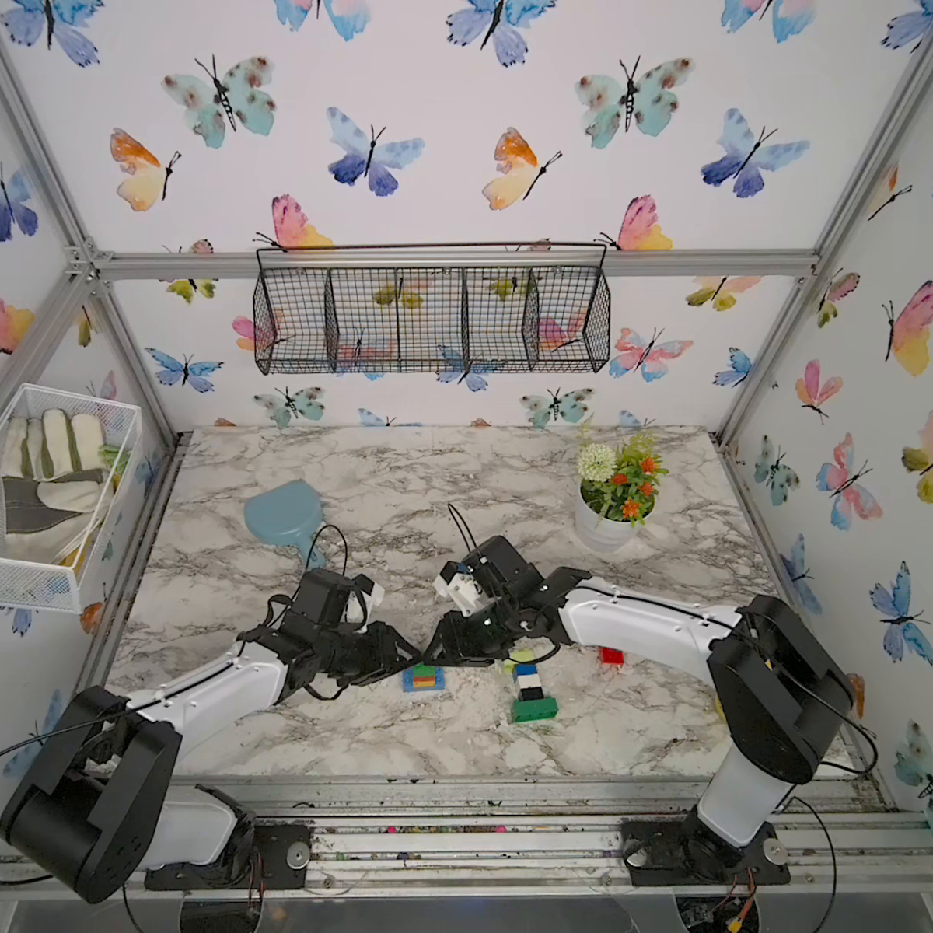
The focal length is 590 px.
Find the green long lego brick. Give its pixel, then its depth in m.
(524, 711), 0.858 m
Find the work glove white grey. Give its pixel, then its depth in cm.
(54, 464), 78.6 cm
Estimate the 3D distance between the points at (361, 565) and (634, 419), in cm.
66.3
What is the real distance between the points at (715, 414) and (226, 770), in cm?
112.0
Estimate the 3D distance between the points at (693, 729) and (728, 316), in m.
0.703
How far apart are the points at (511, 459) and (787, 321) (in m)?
0.542
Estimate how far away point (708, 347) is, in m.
1.107
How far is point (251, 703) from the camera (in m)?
0.581
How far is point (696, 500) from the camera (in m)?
1.136
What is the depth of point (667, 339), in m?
1.096
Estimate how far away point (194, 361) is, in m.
1.123
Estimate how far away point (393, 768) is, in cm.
82.8
